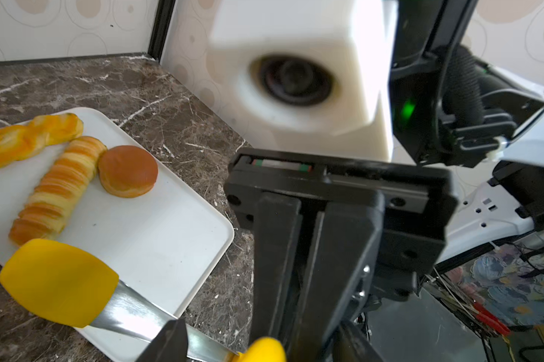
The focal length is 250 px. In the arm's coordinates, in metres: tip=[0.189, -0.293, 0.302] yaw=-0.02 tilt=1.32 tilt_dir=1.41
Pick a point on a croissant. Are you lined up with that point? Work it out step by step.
Croissant: pixel (41, 221)
Where the gripper would land if it went straight down: (259, 330)
Offset right in the image ≈ -0.175 m
Offset up in the image ≈ 0.170 m
Image right, in the arm's axes = (cos(yaw), sin(yaw)) = (cos(-0.02), sin(-0.02)) = (1.000, -0.020)
Image up, in the arm's axes = (-sin(yaw), cos(yaw)) = (0.020, 1.000)
Move = offset right × image right + offset up × image up = -0.175 × (1.000, -0.020) + 0.170 × (0.020, 1.000) = (-0.172, 0.174) m
Goal = tip + move = (0.189, -0.293) + (-0.172, 0.174) = (0.017, -0.119) m
Length of the move = √((-0.172)² + 0.174²) = 0.245 m
Lined up (within 0.02 m)? 0.245 ≥ 0.02, so no
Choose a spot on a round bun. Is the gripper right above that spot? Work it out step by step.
Round bun: pixel (128, 165)
Where the gripper would land if it went straight down: (259, 330)
Offset right in the image ≈ -0.118 m
Offset up in the image ≈ 0.298 m
Image right, in the arm's axes = (cos(yaw), sin(yaw)) = (cos(-0.02), sin(-0.02)) = (1.000, -0.020)
Image up, in the arm's axes = (-sin(yaw), cos(yaw)) = (0.020, 1.000)
Move = offset right × image right + offset up × image up = -0.118 × (1.000, -0.020) + 0.298 × (0.020, 1.000) = (-0.112, 0.300) m
Goal = tip + move = (0.189, -0.293) + (-0.112, 0.300) = (0.077, 0.007) m
Length of the move = √((-0.112)² + 0.300²) = 0.320 m
Lined up (within 0.02 m)? 0.320 ≥ 0.02, so no
